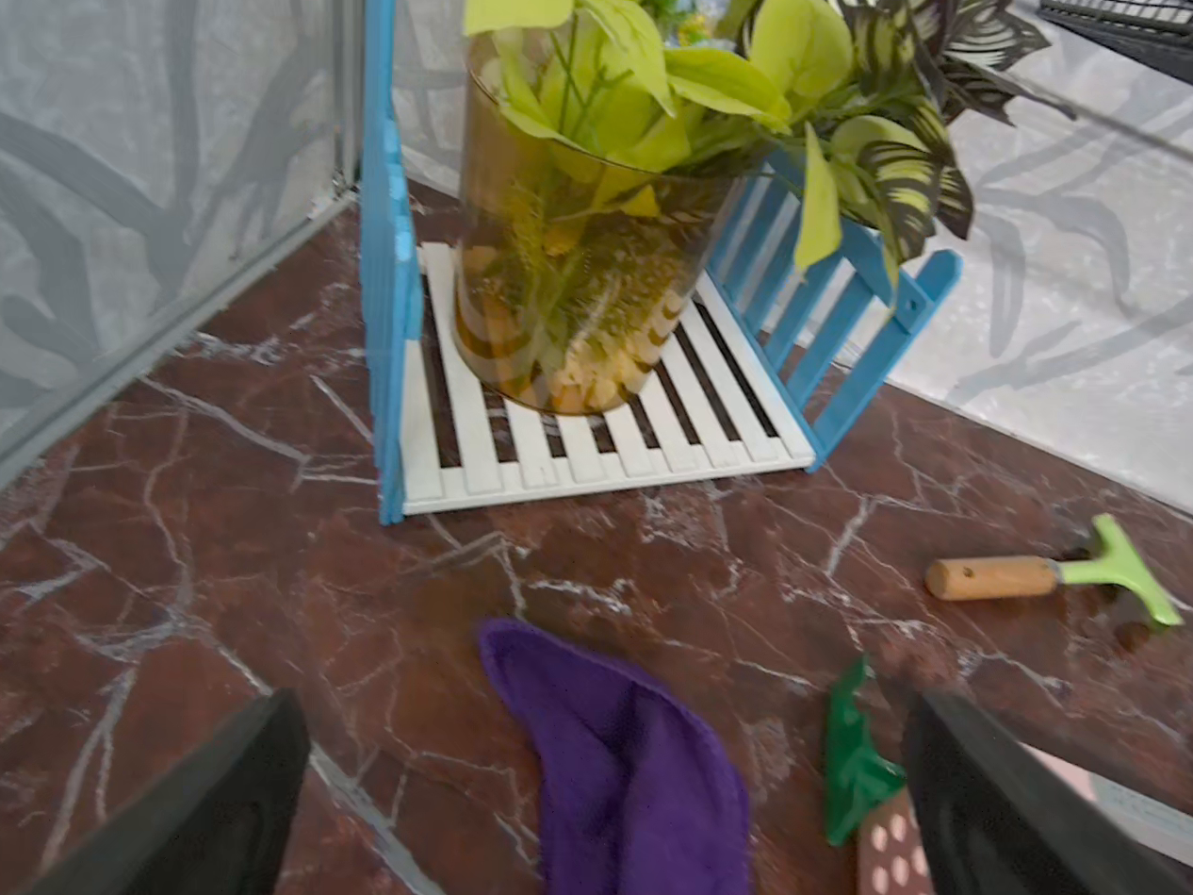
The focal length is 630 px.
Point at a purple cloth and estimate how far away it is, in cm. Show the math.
Position in the image: (645, 804)
Edge pixels: (541, 796), (725, 753)
Span in pixels = √((725 - 541)² + (796 - 753)²) = 189 px
Actual span ≈ 7.9 cm
Depth = focal length × actual span / span in pixels = 630 × 7.9 / 189 = 26.3 cm
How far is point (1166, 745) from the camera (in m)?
0.37
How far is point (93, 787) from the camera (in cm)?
23.5
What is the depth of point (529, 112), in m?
0.27
